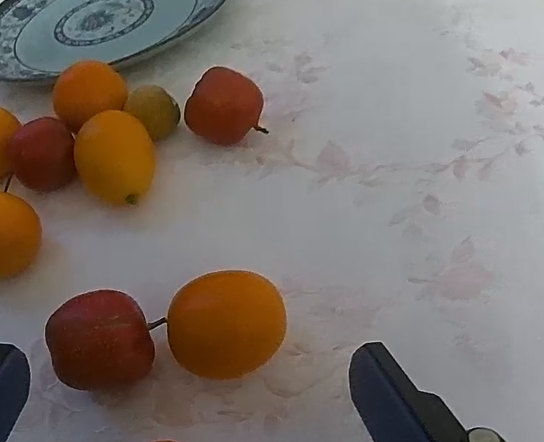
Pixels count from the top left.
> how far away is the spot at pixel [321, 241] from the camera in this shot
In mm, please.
162mm
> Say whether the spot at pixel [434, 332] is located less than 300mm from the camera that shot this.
yes
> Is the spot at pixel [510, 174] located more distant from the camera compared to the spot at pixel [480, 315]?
yes
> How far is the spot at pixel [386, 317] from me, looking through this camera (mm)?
145mm
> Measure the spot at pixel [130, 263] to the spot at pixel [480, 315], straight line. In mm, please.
126mm
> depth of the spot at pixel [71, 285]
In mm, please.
153mm
